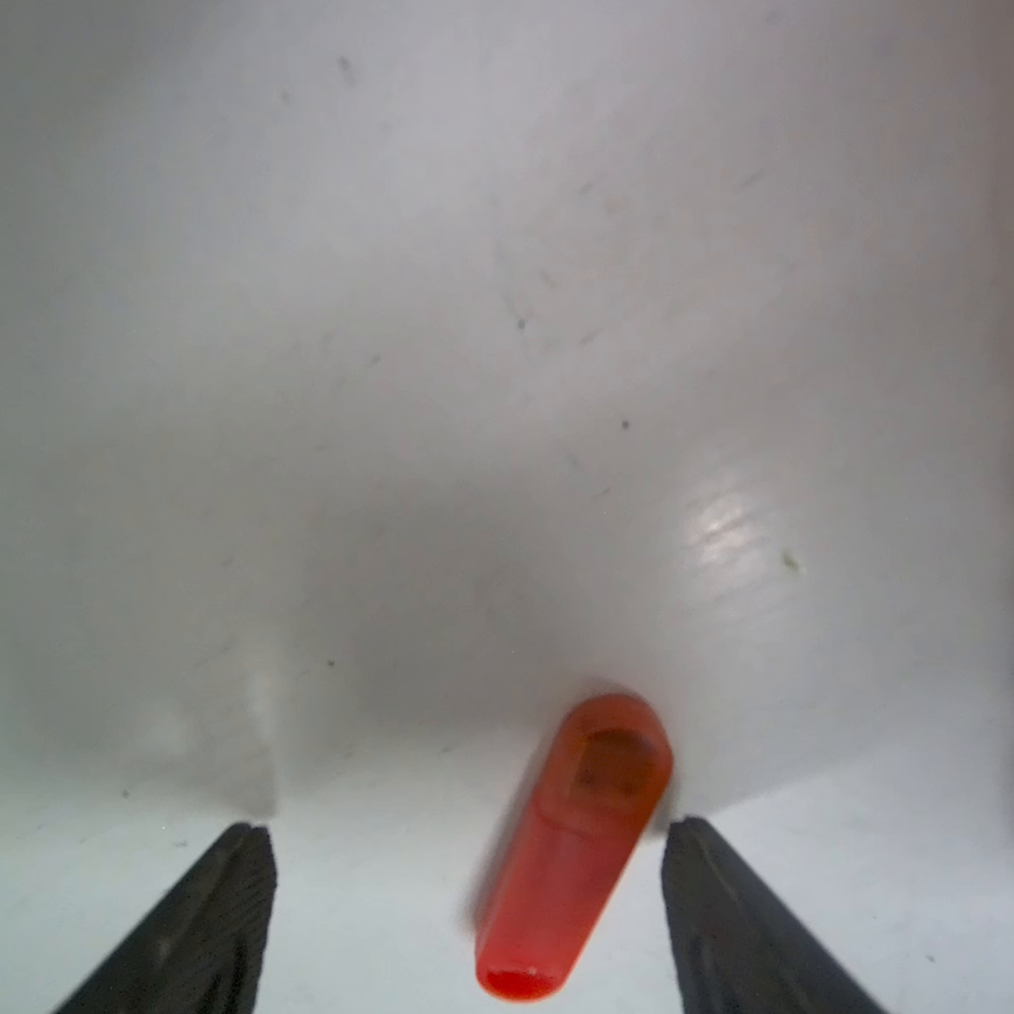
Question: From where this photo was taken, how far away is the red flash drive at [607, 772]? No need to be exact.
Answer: 9cm

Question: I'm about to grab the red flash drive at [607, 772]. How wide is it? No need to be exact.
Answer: 2cm

